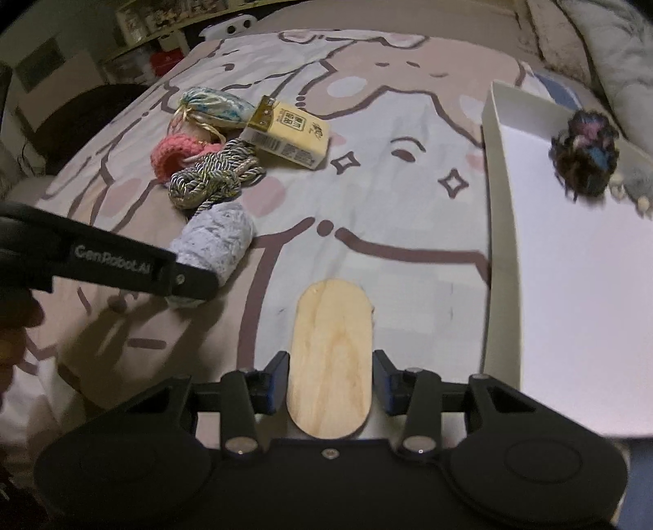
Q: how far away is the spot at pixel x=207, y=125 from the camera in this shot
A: Looks like 10.2 in.
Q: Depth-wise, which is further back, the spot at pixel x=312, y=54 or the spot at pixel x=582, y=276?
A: That would be the spot at pixel x=312, y=54.
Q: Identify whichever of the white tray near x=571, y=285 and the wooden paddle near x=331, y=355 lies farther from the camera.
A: I'd go with the white tray.
